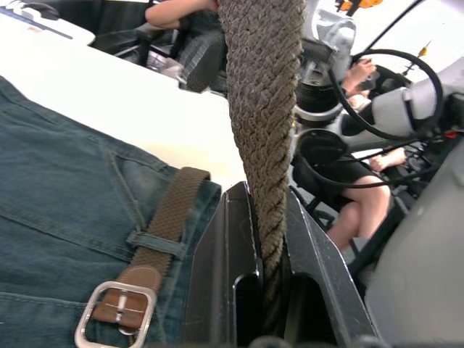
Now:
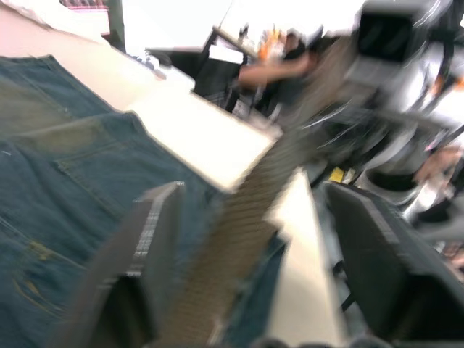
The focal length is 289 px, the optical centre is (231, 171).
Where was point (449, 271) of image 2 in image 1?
on the gripper
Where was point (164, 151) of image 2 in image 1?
[55, 117]
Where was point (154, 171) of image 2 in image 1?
[43, 144]
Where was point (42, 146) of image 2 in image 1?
out of view
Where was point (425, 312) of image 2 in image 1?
on the gripper
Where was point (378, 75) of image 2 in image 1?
out of view
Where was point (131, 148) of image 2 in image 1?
[3, 121]
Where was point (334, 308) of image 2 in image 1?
hidden
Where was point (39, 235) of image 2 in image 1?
out of view
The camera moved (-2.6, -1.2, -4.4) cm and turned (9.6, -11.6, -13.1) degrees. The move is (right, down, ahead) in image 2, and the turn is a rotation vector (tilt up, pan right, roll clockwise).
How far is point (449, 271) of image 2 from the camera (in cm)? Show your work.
In image 1: it moves with the camera, so can't triangulate
Estimated depth ≈ 5.7 cm
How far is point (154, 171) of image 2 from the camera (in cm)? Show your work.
In image 1: (43, 144)
Lens distortion: small
Without the rotation = (43, 144) rotated by (-9.6, 11.6, 13.1) degrees = (123, 161)
Parallax in x = 123 − 154 = -31 px
Pixels from centre = 123 − 231 = -108 px
Depth = (focal length × move right − pixels from centre × move ahead) / parallax = (289 × (-2.6) − (-108) × (-4.4)) / (-31) = (-751.4 − 475.2) / (-31) = -1226.6 / (-31) = 39.6 cm
